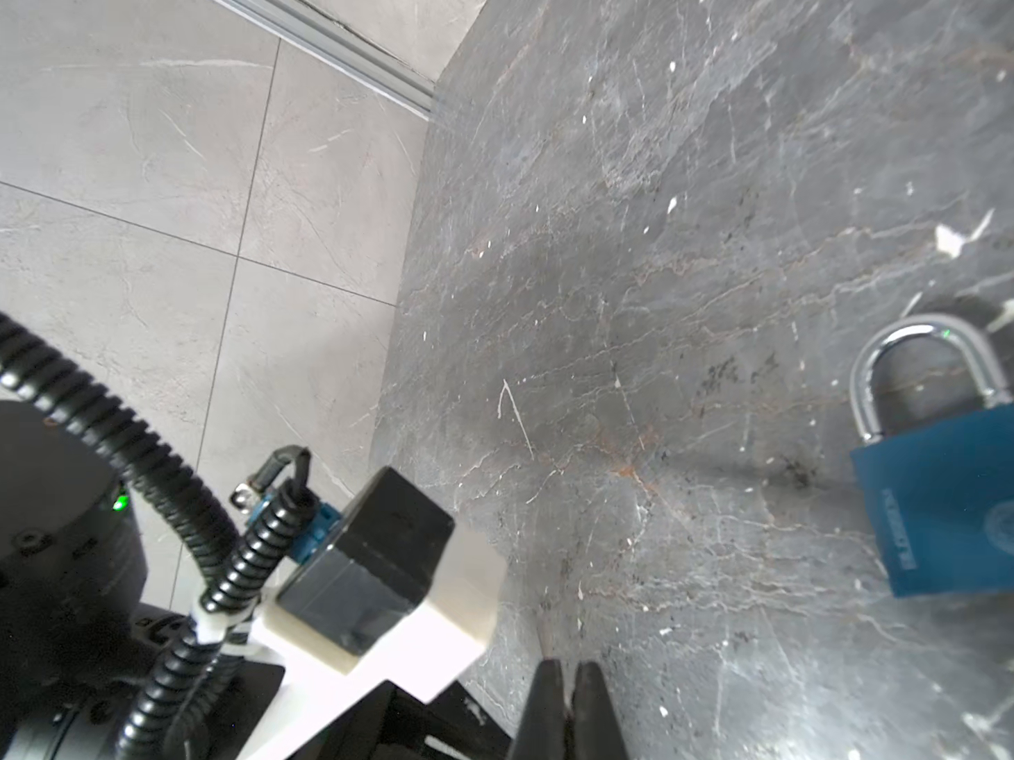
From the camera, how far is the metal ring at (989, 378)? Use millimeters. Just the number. 103
